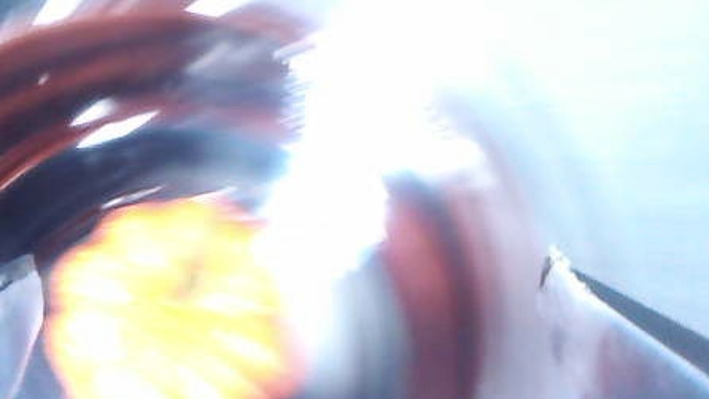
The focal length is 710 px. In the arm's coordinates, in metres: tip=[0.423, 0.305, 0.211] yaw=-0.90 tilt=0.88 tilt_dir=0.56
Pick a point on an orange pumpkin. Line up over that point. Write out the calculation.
Orange pumpkin: at (170, 333)
Going straight down, the gripper lands at: (248, 370)
Gap right in the image ≈ -0.023 m
Gap up in the image ≈ 0.009 m
Image right, in the arm's axes = (cos(yaw), sin(yaw)) = (cos(-0.90), sin(-0.90)) = (0.622, -0.783)
Image up, in the arm's axes = (-sin(yaw), cos(yaw)) = (0.783, 0.622)
Move = gap right × image right + gap up × image up = -0.023 × (0.622, -0.783) + 0.009 × (0.783, 0.622) = (-0.007, 0.024) m
New position = tip + move = (0.423, 0.305) + (-0.007, 0.024) = (0.416, 0.329) m
Distance to move = √((-0.007)² + 0.024²) = 0.025 m
Already lined up (within 0.02 m)? 0.025 ≥ 0.02, so no
